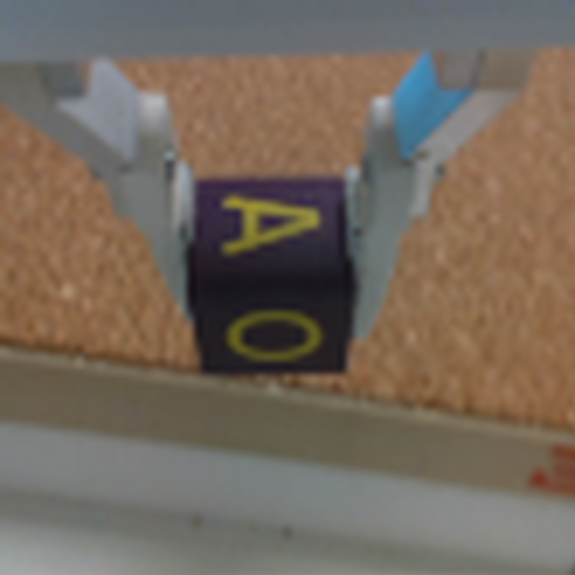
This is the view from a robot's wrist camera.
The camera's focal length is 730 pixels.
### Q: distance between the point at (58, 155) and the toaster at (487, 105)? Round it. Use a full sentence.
This image doesn't seem to have a toaster in it.

### How much distance separates the camera from the point at (232, 398)? Round it. Use a full sentence.
Judging by eye, the point at (232, 398) is 23 cm from the camera.

